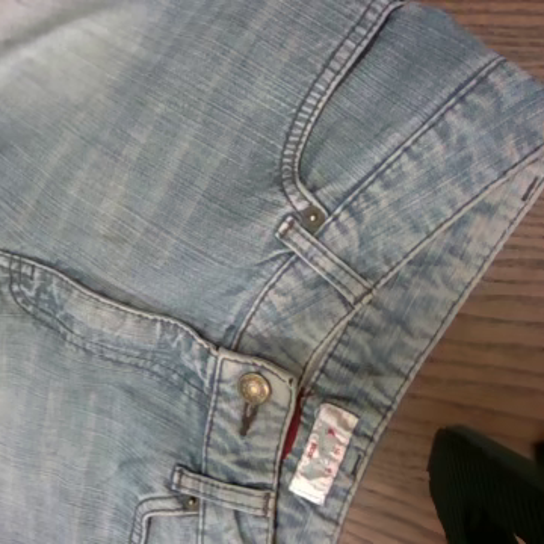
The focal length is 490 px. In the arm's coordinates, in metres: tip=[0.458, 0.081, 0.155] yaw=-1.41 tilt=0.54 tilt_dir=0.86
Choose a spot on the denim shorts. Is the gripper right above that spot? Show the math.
Denim shorts: pixel (215, 183)
Where the gripper would land: (318, 333)
Error right in the image ≈ -0.055 m
Error up in the image ≈ 0.078 m
Image right, in the arm's axes = (cos(yaw), sin(yaw)) = (cos(-1.41), sin(-1.41)) = (0.160, -0.987)
Image up, in the arm's axes = (-sin(yaw), cos(yaw)) = (0.987, 0.160)
Move = error right × image right + error up × image up = -0.055 × (0.160, -0.987) + 0.078 × (0.987, 0.160) = (0.068, 0.067) m
New position = tip + move = (0.458, 0.081) + (0.068, 0.067) = (0.526, 0.148) m
Distance to move = √(0.068² + 0.067²) = 0.095 m
Lined up (within 0.02 m)? 0.095 ≥ 0.02, so no
